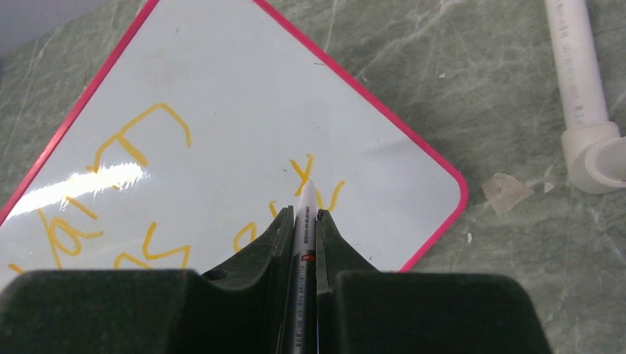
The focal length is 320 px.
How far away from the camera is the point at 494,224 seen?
270 millimetres

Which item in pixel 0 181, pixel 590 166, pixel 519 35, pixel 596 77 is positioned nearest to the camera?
pixel 590 166

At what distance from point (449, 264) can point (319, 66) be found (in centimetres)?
19.9

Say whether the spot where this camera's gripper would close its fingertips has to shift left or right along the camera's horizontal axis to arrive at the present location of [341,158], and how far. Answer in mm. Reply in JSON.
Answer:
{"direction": "right", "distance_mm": 23}

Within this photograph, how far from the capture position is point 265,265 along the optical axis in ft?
0.26

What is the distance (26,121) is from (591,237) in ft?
2.78

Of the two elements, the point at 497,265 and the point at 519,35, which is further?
the point at 519,35

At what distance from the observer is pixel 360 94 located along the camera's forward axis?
0.777 feet

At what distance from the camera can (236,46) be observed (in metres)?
0.23

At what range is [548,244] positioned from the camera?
25.3cm

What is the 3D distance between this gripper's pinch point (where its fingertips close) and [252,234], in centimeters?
11.9

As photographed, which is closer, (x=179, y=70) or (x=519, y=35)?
(x=179, y=70)

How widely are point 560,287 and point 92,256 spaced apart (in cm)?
36.9

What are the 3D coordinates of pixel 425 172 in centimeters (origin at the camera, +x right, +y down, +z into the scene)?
(8.3, -0.3, 24.9)

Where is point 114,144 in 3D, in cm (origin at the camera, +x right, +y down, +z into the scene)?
(-15.4, -2.3, 23.9)

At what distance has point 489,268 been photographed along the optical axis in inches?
10.48

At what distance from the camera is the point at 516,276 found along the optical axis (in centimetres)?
25.8

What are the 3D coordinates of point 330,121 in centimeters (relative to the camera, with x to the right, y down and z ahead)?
(0.9, -4.0, 24.0)

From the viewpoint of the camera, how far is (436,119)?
303 mm

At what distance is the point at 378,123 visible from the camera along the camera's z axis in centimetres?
24.1

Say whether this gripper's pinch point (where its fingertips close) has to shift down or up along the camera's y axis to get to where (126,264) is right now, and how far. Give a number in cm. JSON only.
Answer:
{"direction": "down", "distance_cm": 5.3}

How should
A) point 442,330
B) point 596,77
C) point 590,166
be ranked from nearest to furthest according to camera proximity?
point 442,330, point 590,166, point 596,77

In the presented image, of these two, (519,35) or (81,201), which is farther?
(519,35)

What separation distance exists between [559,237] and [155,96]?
329 mm

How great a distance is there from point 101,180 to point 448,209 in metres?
0.27

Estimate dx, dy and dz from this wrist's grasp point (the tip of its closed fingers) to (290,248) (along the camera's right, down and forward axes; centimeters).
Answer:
(-0.3, 0.3, -5.2)

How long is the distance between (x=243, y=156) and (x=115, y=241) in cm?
12.4
